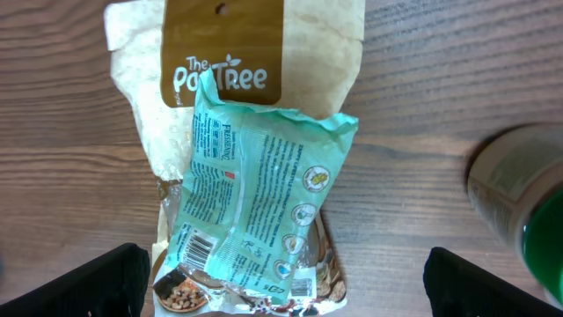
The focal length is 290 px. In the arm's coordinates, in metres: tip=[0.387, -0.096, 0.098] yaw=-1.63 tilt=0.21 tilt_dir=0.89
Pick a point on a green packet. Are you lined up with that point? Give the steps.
Green packet: pixel (270, 152)
Spot straight below the gripper: (296, 202)
Gap right in the picture: about -0.011 m
Gap up in the picture: about 0.023 m
Picture right, in the arm's axes = (cos(yaw), sin(yaw)) = (cos(-1.63), sin(-1.63)) = (-0.059, -0.998)
Picture up, in the arm's axes = (-sin(yaw), cos(yaw)) = (0.998, -0.059)
Move = gap right * picture right + gap up * picture up = -0.011 * (-0.059, -0.998) + 0.023 * (0.998, -0.059) = (0.024, 0.010) m
Goal = tip + move = (0.387, -0.096) + (0.024, 0.010) = (0.411, -0.086) m
Length of the move = sqrt(0.024^2 + 0.010^2) = 0.026 m
Lined up (within 0.02 m)? 0.026 >= 0.02, so no
